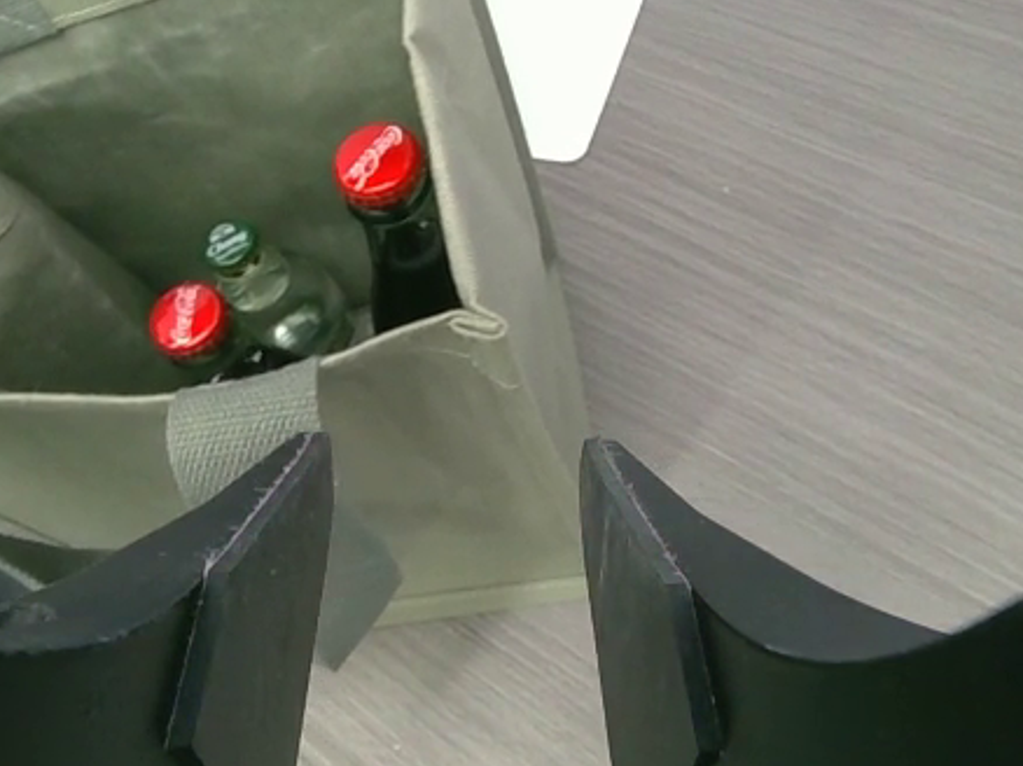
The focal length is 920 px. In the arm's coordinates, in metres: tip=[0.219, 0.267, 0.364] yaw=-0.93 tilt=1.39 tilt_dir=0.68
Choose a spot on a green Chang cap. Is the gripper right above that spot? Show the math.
Green Chang cap: at (230, 239)
Going straight down, the gripper lands at: (607, 730)
Offset right in the image ≈ -0.144 m
Offset up in the image ≈ 0.186 m
Image right, in the arm's axes = (cos(yaw), sin(yaw)) = (cos(-0.93), sin(-0.93)) = (0.598, -0.802)
Image up, in the arm's axes = (-sin(yaw), cos(yaw)) = (0.802, 0.598)
Move = offset right · image right + offset up · image up = -0.144 · (0.598, -0.802) + 0.186 · (0.802, 0.598) = (0.063, 0.227) m
New position = tip + move = (0.219, 0.267) + (0.063, 0.227) = (0.282, 0.494) m
Length of the move = √(0.063² + 0.227²) = 0.236 m
Lined up (within 0.02 m)? 0.236 ≥ 0.02, so no
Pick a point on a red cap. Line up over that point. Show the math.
Red cap: at (381, 162)
Going straight down, the gripper lands at: (607, 730)
Offset right in the image ≈ -0.037 m
Offset up in the image ≈ 0.121 m
Image right, in the arm's axes = (cos(yaw), sin(yaw)) = (cos(-0.93), sin(-0.93)) = (0.598, -0.802)
Image up, in the arm's axes = (-sin(yaw), cos(yaw)) = (0.802, 0.598)
Move = offset right · image right + offset up · image up = -0.037 · (0.598, -0.802) + 0.121 · (0.802, 0.598) = (0.075, 0.102) m
New position = tip + move = (0.219, 0.267) + (0.075, 0.102) = (0.294, 0.369) m
Length of the move = √(0.075² + 0.102²) = 0.127 m
Already lined up (within 0.02 m)? 0.127 ≥ 0.02, so no
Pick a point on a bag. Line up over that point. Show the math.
Bag: at (131, 85)
Going straight down, the gripper lands at: (607, 730)
Offset right in the image ≈ -0.162 m
Offset up in the image ≈ 0.219 m
Image right, in the arm's axes = (cos(yaw), sin(yaw)) = (cos(-0.93), sin(-0.93)) = (0.598, -0.802)
Image up, in the arm's axes = (-sin(yaw), cos(yaw)) = (0.802, 0.598)
Move = offset right · image right + offset up · image up = -0.162 · (0.598, -0.802) + 0.219 · (0.802, 0.598) = (0.079, 0.261) m
New position = tip + move = (0.219, 0.267) + (0.079, 0.261) = (0.298, 0.528) m
Length of the move = √(0.079² + 0.261²) = 0.273 m
Already lined up (within 0.02 m)? 0.273 ≥ 0.02, so no
